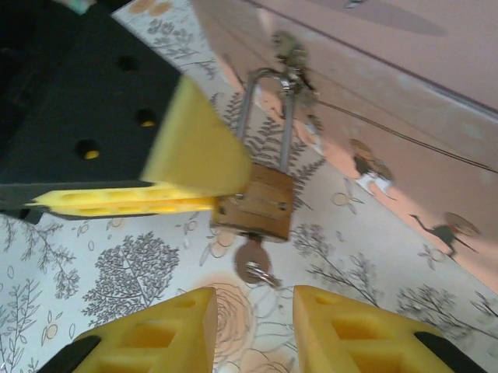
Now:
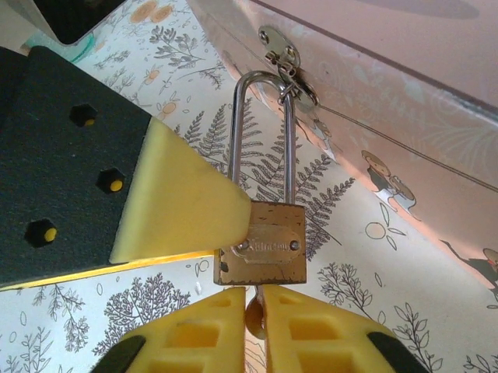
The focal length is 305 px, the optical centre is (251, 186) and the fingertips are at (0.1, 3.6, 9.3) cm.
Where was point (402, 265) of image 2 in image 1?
[359, 225]
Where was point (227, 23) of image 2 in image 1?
[236, 27]
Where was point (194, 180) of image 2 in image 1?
[209, 131]
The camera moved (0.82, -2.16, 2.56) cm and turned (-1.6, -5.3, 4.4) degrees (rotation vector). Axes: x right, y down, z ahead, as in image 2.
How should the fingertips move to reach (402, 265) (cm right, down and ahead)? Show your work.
In image 1: (359, 225)
Lens distortion: small
Corrected for the turn = (359, 225) rotated by (1.6, 5.3, -4.4) degrees = (394, 208)
Parallax in y = 208 - 265 = -57 px
Pixels from centre = 208 - 186 = 22 px
Depth = (focal length * move down - pixels from centre * move ahead) / parallax = (305 * (-2.16) - 22 * 2.56) / (-57) = (-658.8 - 56.32) / (-57) = -715.12 / (-57) = 12.5 cm
Right of the camera = (x - centre x) * depth / focal length = (402 - 251) * 12.5 / 305 = 6.2 cm
Down from the camera = (y - centre y) * depth / focal length = (265 - 186) * 12.5 / 305 = 3.2 cm
From the fingertips = (right, down, depth) - fingertips = (6.2, 3.2, 12.5) - (0.1, 3.6, 9.3) = (6.1, -0.4, 3.2) cm
Would the fingertips close on that exact spot? no
